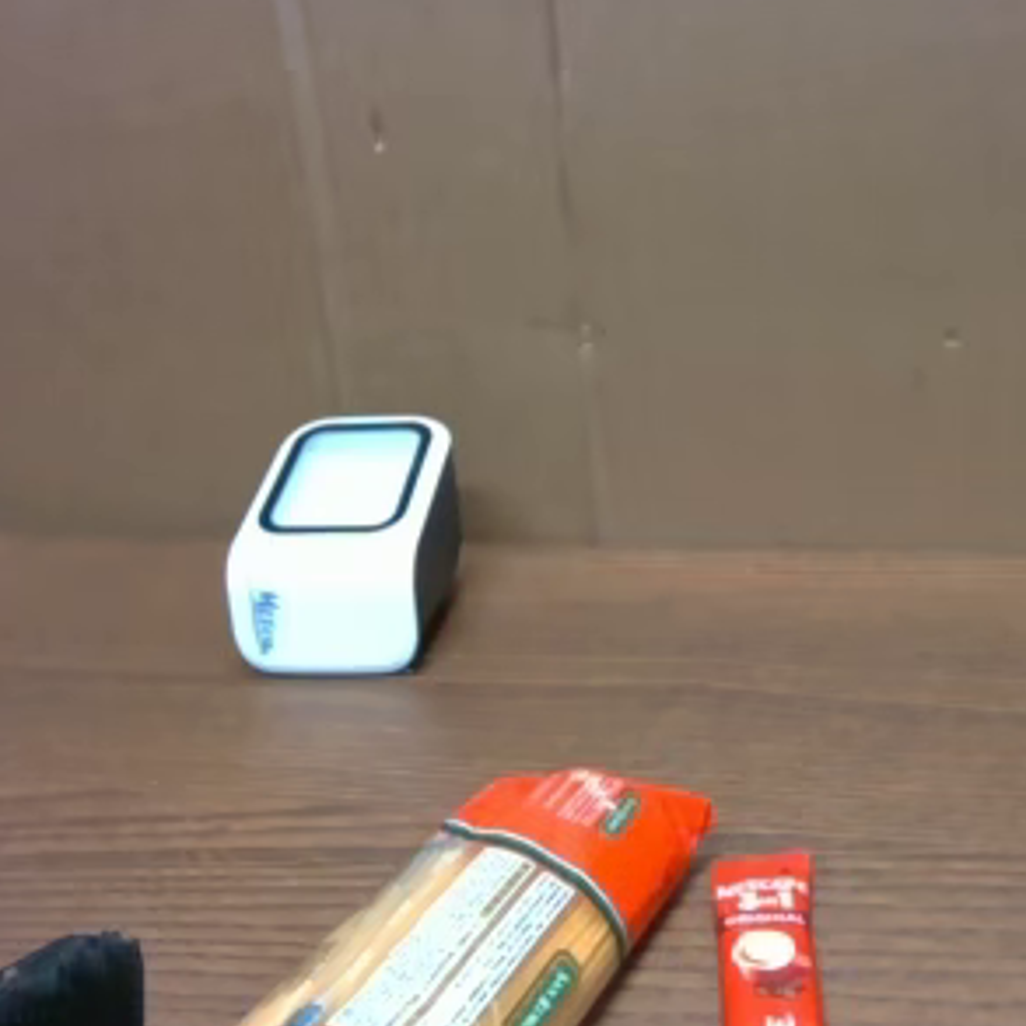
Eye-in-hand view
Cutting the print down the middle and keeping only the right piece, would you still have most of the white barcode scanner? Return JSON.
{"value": "no"}
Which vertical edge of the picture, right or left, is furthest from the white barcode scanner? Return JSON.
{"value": "right"}
